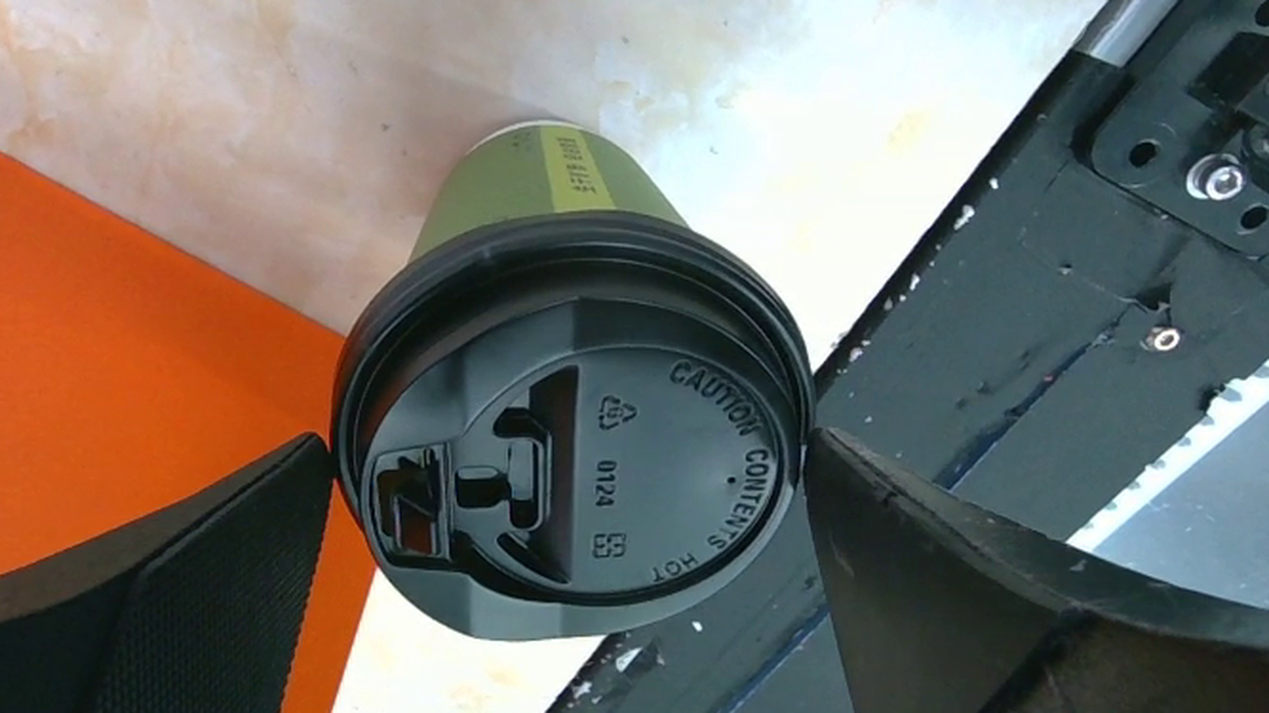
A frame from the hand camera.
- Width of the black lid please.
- 7.9 cm.
